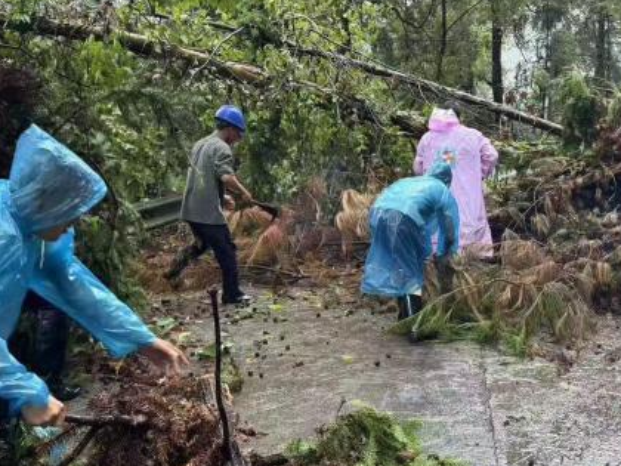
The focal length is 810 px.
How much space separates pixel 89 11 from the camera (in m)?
7.33

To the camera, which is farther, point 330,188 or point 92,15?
point 330,188

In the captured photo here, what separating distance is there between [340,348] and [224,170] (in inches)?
82.6

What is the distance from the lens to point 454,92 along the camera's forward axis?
33.6 feet

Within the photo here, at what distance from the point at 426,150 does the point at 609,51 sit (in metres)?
26.7

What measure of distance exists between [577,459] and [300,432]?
4.97 ft

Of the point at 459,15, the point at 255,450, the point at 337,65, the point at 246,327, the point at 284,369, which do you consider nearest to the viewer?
the point at 255,450

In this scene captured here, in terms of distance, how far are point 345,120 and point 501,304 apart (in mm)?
3776

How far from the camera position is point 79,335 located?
5.90 meters

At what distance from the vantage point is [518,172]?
9.35 meters

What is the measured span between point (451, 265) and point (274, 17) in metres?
3.96

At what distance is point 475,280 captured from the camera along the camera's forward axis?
6.78 metres

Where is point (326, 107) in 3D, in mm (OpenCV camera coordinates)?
(182, -1463, 9494)

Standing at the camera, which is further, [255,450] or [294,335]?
[294,335]

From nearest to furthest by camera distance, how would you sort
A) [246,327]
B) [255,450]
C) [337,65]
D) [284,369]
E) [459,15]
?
[255,450]
[284,369]
[246,327]
[337,65]
[459,15]

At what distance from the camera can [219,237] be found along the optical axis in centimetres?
757

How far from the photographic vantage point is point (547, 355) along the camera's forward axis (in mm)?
5869

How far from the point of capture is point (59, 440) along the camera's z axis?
2998 mm

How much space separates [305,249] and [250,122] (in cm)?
168

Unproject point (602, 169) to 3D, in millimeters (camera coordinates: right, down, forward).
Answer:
(2956, -643, 8178)

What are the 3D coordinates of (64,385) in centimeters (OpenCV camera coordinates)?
(-164, 102, 541)

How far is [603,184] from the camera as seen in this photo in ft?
26.8

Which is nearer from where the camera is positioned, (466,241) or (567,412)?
(567,412)
